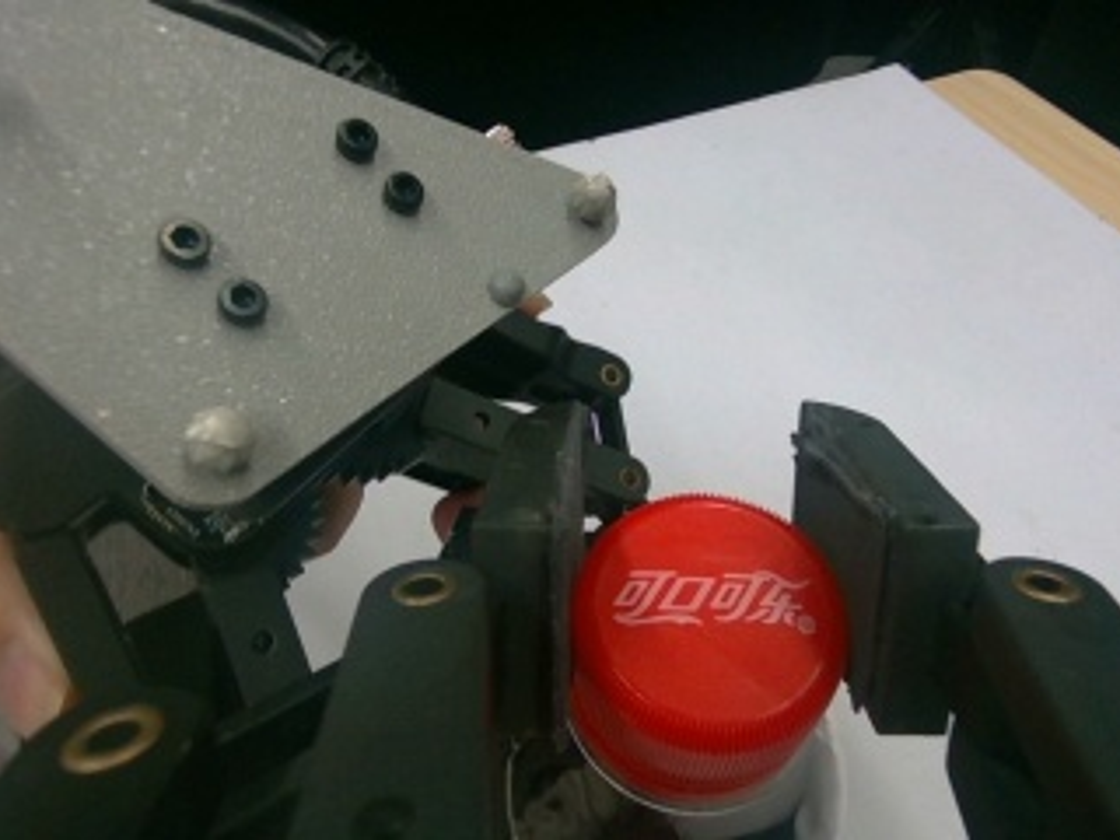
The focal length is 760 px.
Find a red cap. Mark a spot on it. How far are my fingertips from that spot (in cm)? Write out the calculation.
Where the fingertips would meet: pixel (685, 463), depth ≈ 11.2 cm
Red cap: pixel (659, 684), depth ≈ 7.7 cm
Forward = object depth - fingertip depth = 7.7 - 11.2 = -3.5 cm
Right of the fingertips ≈ -0.5 cm
Down from the fingertips ≈ 2.0 cm
Straight-line distance = √(forward² + right² + down²) = √((-3.5)² + (-0.5)² + 2.0²) = 4.1 cm
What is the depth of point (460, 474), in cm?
14.8
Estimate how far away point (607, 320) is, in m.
0.394
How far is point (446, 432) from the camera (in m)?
0.143
